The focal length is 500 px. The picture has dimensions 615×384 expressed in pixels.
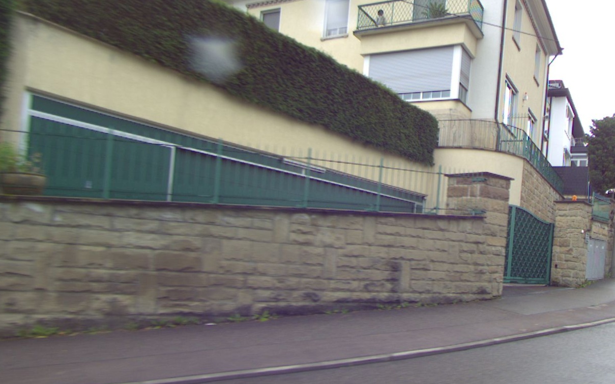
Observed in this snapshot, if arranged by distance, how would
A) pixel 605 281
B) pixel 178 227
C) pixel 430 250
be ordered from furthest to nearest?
pixel 605 281
pixel 430 250
pixel 178 227

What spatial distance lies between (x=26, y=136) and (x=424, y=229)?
706cm

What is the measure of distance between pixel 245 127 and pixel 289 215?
11.6 feet

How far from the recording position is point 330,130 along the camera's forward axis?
13649mm

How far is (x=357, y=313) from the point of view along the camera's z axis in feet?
27.8

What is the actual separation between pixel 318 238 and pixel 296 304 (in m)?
1.17

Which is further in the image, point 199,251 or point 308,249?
point 308,249

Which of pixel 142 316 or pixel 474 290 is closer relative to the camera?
pixel 142 316

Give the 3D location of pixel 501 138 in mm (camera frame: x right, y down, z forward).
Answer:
(8153, -2194, 20485)

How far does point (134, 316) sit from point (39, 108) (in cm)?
362

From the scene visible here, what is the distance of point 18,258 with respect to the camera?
23.3ft

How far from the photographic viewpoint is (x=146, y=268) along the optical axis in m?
7.63

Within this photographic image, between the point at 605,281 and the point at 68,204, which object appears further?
the point at 605,281

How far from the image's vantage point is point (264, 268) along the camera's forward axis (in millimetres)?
8370

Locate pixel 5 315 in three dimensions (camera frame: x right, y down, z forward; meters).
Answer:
(-3.93, 1.58, 7.01)

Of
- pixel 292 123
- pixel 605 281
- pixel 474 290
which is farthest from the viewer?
pixel 605 281

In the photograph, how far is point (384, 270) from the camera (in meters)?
9.41

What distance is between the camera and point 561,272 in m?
13.9

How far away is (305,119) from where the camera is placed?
12.9 metres

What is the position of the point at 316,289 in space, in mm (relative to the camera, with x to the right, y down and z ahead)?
(167, 1641, 8731)

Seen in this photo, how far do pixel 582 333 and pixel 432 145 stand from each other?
1063cm

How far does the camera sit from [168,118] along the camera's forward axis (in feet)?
33.1

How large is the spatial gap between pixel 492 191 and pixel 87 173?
817 cm
